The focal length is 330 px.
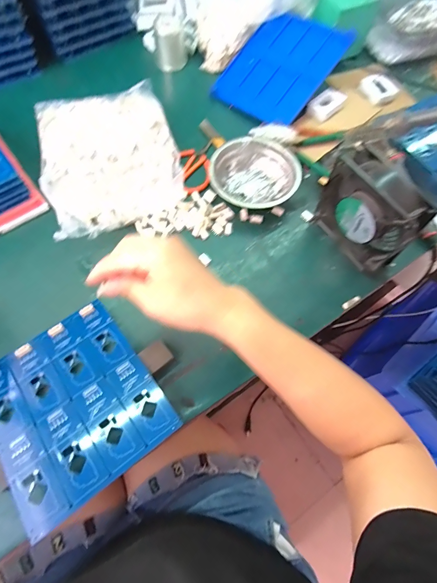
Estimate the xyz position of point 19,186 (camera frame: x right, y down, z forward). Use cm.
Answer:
(-26.5, -14.0, 43.6)

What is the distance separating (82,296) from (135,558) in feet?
0.940

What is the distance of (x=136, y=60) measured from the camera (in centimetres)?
65.6

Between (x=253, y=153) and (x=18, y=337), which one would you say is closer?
(x=18, y=337)

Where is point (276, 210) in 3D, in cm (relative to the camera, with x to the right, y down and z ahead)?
(8.7, -12.0, 48.4)

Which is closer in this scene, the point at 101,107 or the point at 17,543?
the point at 17,543

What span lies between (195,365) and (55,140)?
394 mm

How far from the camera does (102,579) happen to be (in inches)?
8.72

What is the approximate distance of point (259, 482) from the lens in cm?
51.4

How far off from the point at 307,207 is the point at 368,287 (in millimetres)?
145

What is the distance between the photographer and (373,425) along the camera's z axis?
0.293m

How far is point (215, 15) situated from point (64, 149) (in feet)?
1.231

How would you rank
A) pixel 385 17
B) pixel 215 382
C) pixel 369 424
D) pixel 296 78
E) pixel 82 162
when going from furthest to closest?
pixel 385 17, pixel 296 78, pixel 82 162, pixel 215 382, pixel 369 424

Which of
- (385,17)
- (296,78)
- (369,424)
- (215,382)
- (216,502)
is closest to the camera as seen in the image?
(369,424)

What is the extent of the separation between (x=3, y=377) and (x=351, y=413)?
372mm

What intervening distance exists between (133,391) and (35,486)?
0.120 m

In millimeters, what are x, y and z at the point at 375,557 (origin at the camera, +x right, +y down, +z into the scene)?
(101, 170, 209)

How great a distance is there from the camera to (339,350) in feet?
4.031

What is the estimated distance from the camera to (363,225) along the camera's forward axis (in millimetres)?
396

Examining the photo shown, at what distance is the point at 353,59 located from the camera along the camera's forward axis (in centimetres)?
67.8

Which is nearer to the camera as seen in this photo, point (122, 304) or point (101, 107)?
point (122, 304)

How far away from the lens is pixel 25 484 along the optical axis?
31.2 centimetres

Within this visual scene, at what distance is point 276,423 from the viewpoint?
3.698 feet
